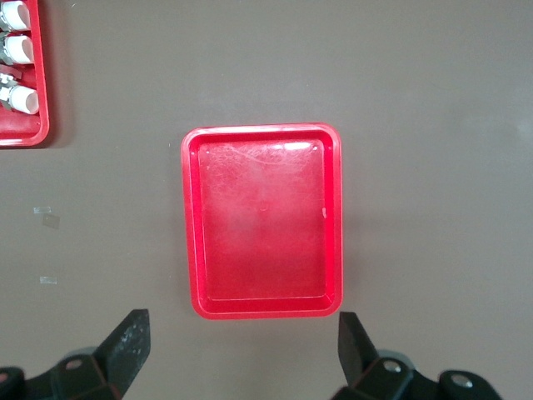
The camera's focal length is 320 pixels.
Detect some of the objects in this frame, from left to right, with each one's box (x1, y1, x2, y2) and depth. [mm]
1. red plastic tray: [0, 0, 49, 147], 559 mm
2. clear tape piece: [33, 207, 52, 214], 581 mm
3. clear tape piece: [40, 277, 57, 285], 595 mm
4. clear tape piece: [42, 213, 60, 229], 583 mm
5. red plastic tray: [182, 123, 342, 319], 571 mm

